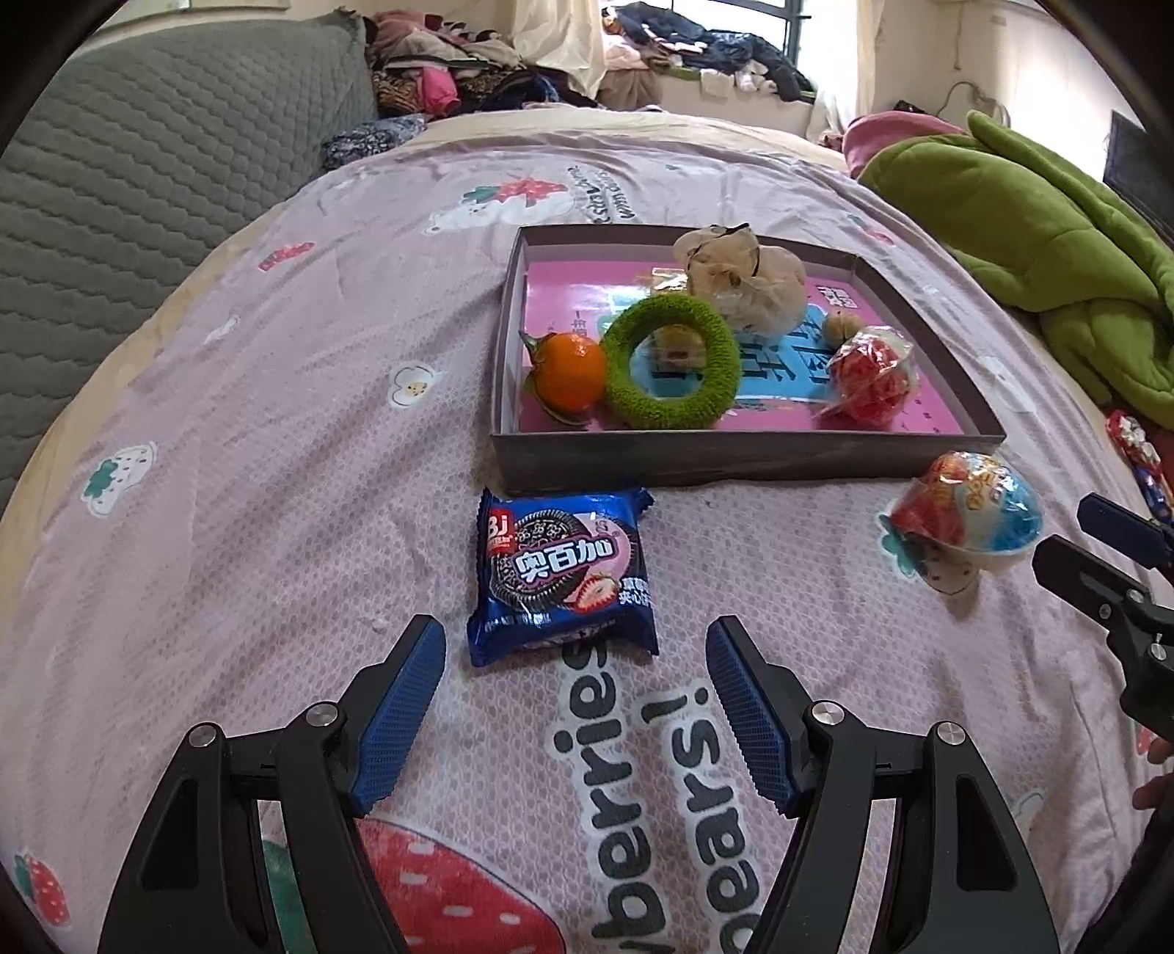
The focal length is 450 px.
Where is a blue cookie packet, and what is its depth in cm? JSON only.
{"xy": [560, 564], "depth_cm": 15.3}
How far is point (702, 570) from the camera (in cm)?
17.1
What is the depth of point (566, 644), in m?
0.16
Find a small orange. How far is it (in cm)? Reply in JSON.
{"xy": [569, 372], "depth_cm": 19.6}
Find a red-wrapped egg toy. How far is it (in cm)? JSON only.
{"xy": [874, 376], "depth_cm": 18.6}
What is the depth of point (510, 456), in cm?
18.3
